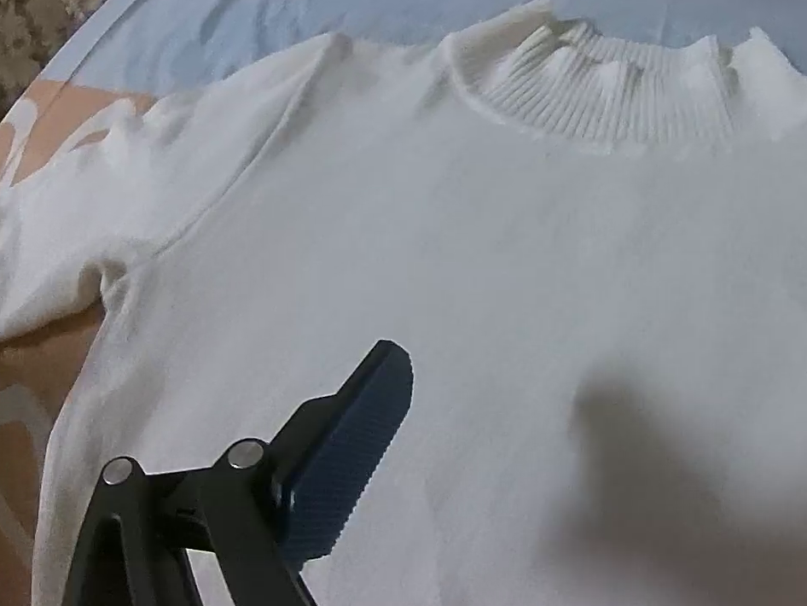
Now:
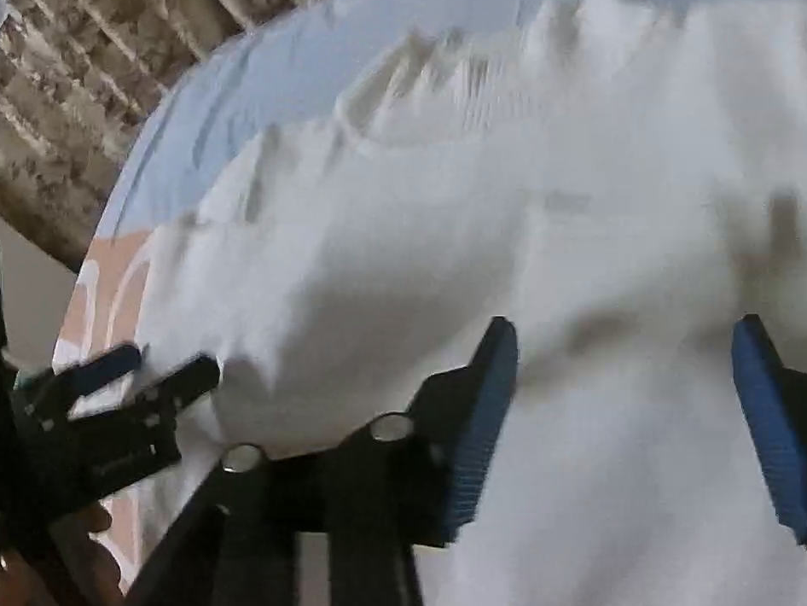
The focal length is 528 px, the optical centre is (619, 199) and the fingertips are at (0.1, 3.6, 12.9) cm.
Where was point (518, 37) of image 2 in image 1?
[674, 60]
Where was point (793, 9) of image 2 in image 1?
out of view
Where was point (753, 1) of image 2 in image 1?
out of view
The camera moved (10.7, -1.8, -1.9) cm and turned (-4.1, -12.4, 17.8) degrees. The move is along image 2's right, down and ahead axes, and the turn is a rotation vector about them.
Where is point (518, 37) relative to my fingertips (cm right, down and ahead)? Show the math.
In image 1: (674, 60)
Lens distortion: small
Without the rotation = (674, 60) rotated by (4.1, 12.4, -17.8) degrees = (740, -16)
Parallax in x = 740 - 518 = 222 px
Pixels from centre = 740 - 619 = 121 px
Depth = (focal length × move right - pixels from centre × move ahead) / parallax = (528 × 10.7 - 121 × (-1.9)) / 222 = (5649.6 - (-229.9)) / 222 = 5879.5 / 222 = 26.5 cm
Right of the camera ≈ -5.3 cm
Down from the camera ≈ -8.5 cm
Offset = (right, down, depth) - fingertips = (-5.3, -8.5, 26.5) - (0.1, 3.6, 12.9) = (-5.4, -12.1, 13.6) cm
Between the fingers? no
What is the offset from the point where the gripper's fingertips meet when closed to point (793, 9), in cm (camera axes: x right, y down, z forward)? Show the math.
In image 1: out of view, so can't triangulate
Depth by eye ≈ 20.0 cm
Right of the camera ≈ 7.2 cm
Down from the camera ≈ -7.8 cm
Offset = (right, down, depth) - fingertips = (7.2, -7.8, 20.0) - (0.1, 3.6, 12.9) = (7.1, -11.4, 7.1) cm
Between the fingers? no
